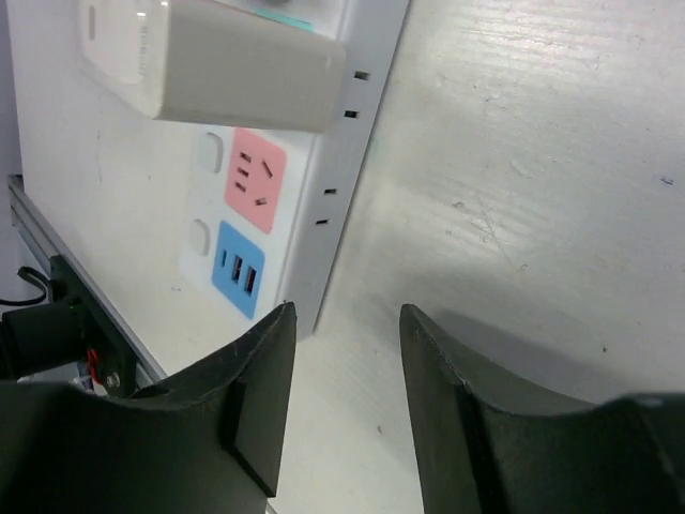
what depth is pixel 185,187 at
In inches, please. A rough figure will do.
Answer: 10
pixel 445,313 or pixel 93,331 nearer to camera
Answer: pixel 445,313
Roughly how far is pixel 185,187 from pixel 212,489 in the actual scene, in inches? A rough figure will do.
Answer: 9
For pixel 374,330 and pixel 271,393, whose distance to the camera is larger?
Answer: pixel 374,330
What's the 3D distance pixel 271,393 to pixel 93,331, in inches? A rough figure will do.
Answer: 14
